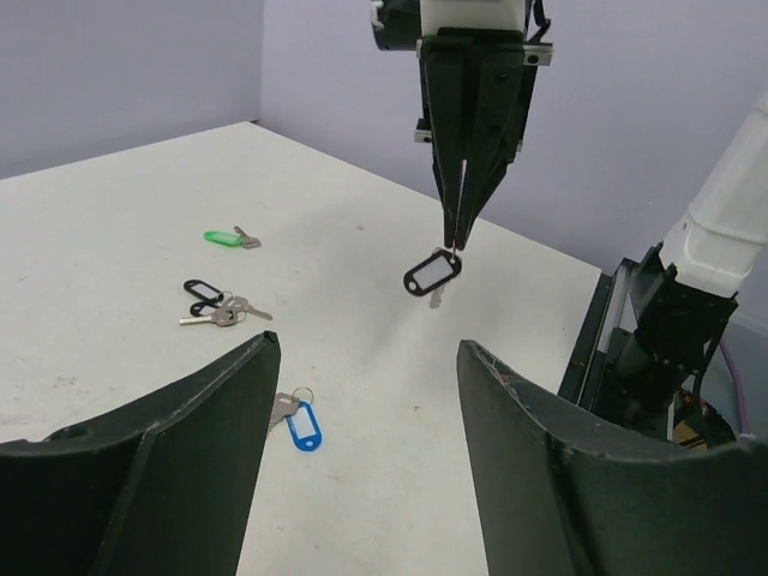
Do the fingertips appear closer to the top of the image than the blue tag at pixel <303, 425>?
Yes.
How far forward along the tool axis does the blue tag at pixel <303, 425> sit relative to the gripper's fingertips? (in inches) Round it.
3 inches more.
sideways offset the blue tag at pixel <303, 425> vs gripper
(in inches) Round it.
2 inches left, more or less.
